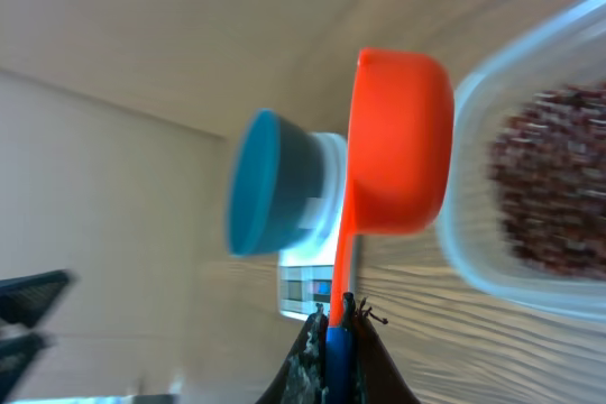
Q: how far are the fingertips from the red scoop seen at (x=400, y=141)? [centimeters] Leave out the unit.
5.3
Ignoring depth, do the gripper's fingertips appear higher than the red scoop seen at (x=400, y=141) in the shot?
no
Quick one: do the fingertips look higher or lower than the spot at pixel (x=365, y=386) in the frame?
higher
